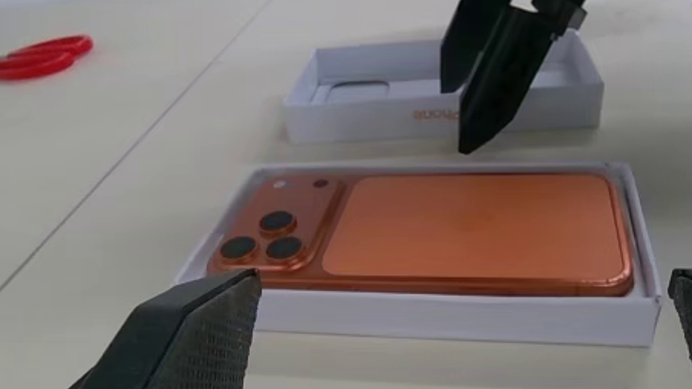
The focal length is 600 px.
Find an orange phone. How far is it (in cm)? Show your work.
Position in the image: (411, 233)
Edges: (225, 235), (628, 235)
Apparent size = 628 − 225 = 403 px
Real size ≈ 15.9 cm
Depth = focal length × real size / apparent size = 600 × 15.9 / 403 = 23.7 cm
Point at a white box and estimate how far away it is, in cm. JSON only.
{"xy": [570, 320], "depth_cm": 20.5}
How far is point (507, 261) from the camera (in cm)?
22.0
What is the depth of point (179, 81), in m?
0.467
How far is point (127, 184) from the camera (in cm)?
33.8
